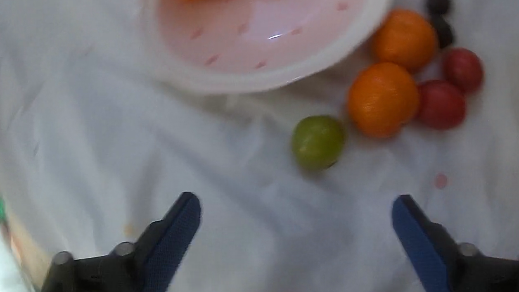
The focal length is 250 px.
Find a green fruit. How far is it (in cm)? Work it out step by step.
Position in the image: (318, 141)
Opposite edges: (318, 115), (318, 171)
Size in pixels = 171 - 115 = 56 px
True size ≈ 3.2 cm
Distance from the camera = focal length × true size / size in pixels = 250 × 3.2 / 56 = 14.3 cm
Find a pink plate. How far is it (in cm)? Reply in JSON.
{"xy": [269, 27], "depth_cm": 17.3}
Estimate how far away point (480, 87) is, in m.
0.147
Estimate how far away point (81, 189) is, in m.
0.155
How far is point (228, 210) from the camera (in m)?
0.150
